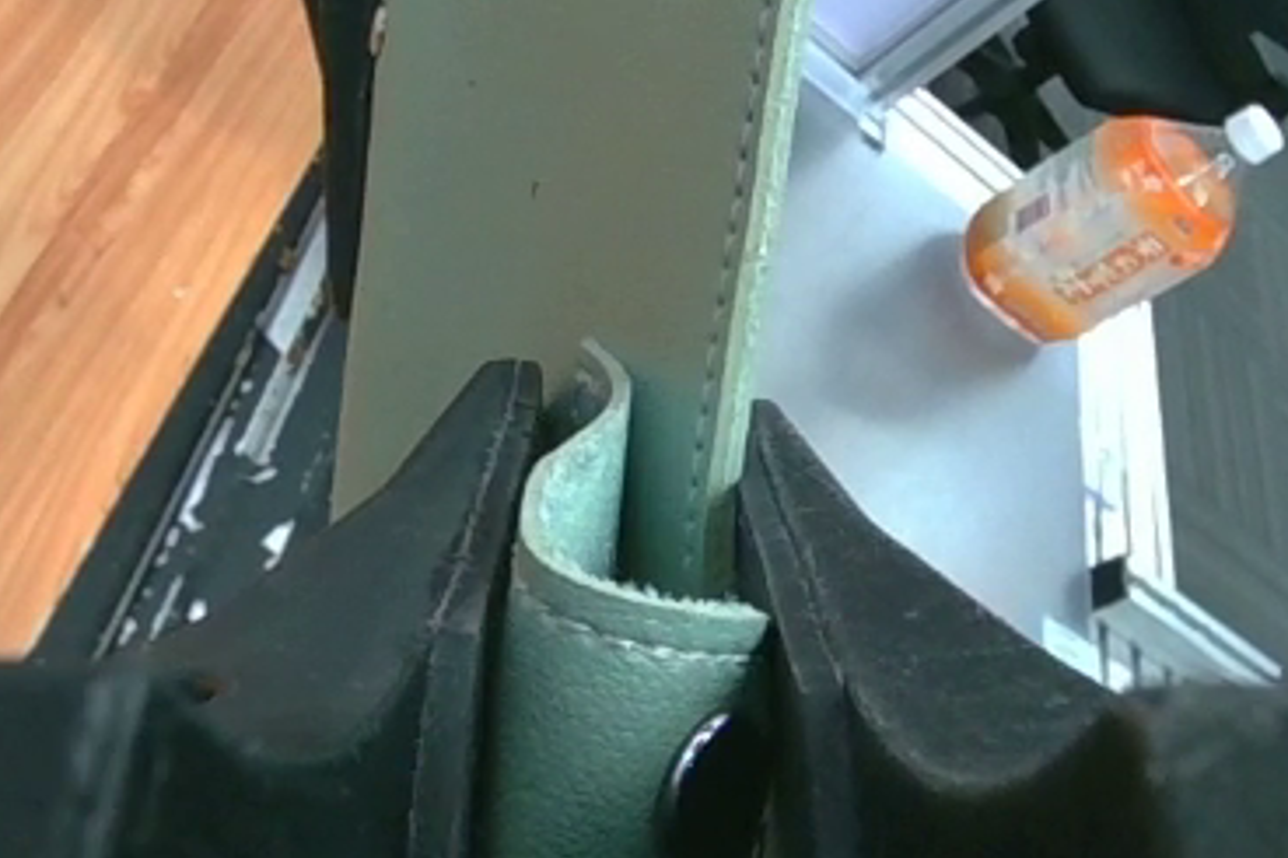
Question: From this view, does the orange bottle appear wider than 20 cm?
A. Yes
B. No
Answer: B. No

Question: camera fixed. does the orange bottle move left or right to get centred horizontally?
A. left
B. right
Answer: A. left

